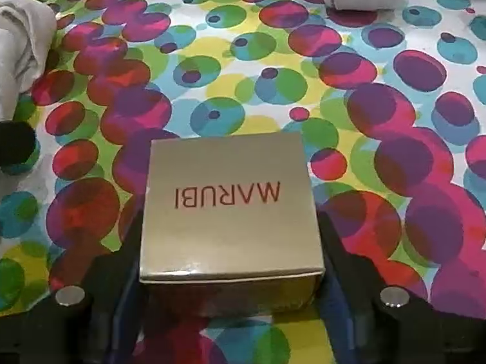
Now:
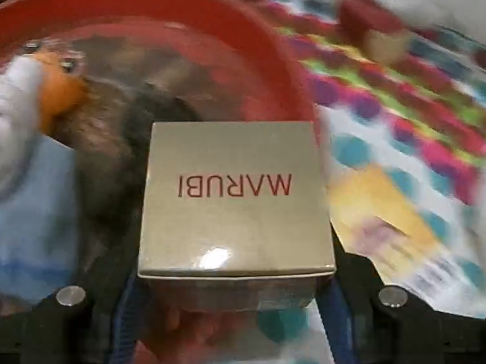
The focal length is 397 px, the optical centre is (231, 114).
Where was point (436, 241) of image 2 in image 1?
out of view
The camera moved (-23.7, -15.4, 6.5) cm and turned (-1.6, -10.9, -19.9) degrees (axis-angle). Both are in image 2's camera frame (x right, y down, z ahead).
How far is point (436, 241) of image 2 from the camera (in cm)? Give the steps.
Match in image 1: out of view, so can't triangulate
Depth ~ 16.4 cm
